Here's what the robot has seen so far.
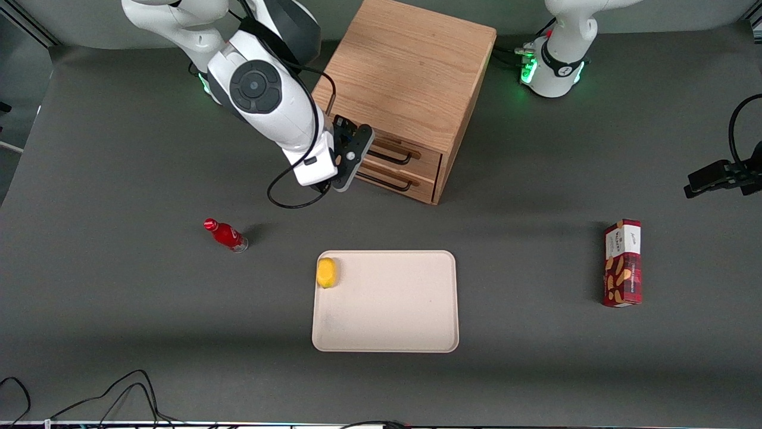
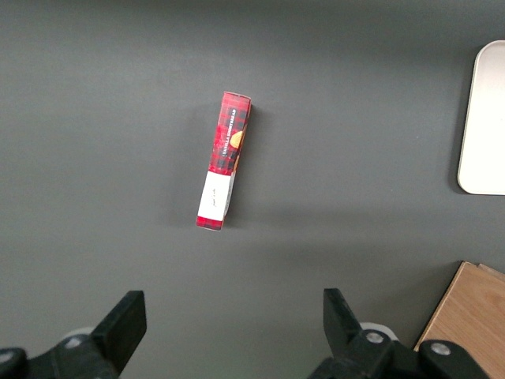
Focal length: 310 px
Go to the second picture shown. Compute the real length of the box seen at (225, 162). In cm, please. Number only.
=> 22.1
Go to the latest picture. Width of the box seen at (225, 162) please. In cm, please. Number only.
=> 4.4
